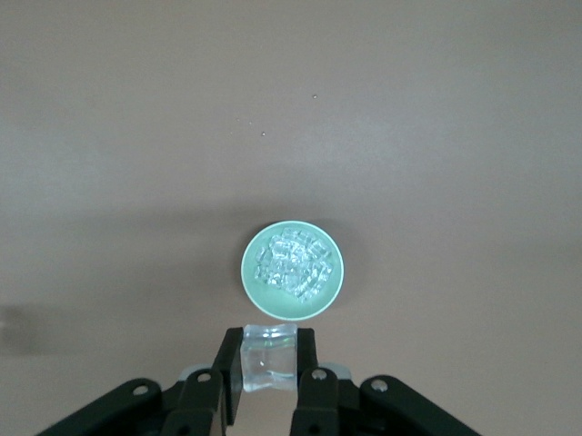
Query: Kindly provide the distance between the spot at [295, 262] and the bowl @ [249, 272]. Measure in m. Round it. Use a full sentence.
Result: A straight line from the spot at [295, 262] to the bowl @ [249, 272] would be 0.06 m long.
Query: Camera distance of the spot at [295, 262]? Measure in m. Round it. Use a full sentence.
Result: The spot at [295, 262] appears at a camera distance of 0.49 m.
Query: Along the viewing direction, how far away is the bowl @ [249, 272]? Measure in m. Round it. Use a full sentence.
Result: The depth of the bowl @ [249, 272] is 0.47 m.
